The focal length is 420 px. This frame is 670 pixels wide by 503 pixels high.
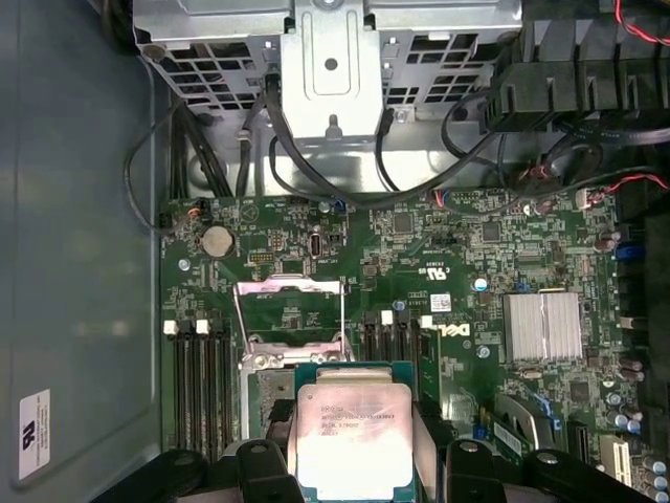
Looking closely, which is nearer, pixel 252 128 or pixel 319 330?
pixel 319 330

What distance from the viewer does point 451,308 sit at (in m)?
0.271

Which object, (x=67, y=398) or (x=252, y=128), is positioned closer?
(x=67, y=398)

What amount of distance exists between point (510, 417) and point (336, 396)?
0.124m

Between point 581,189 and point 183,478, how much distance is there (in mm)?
282

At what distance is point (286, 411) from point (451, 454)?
2.36 inches

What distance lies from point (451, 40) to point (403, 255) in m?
0.127

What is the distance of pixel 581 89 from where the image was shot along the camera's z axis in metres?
0.204

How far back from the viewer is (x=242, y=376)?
0.880ft

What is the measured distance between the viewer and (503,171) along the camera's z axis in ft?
0.888

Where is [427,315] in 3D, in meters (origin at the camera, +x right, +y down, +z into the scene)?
(0.062, 0.039, 0.271)

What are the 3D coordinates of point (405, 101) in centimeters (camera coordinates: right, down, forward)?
(5.0, -10.6, 28.3)

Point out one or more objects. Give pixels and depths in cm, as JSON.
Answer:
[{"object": "silver finned heatsink", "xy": [543, 328], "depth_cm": 26.0}, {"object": "cpu cover", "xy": [291, 315], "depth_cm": 27.3}]

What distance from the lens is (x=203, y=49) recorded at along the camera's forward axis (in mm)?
214

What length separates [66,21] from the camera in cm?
18.7

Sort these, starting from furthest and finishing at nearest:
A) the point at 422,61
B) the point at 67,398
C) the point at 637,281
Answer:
1. the point at 637,281
2. the point at 422,61
3. the point at 67,398

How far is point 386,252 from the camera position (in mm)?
275

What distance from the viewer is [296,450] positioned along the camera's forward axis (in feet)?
0.496
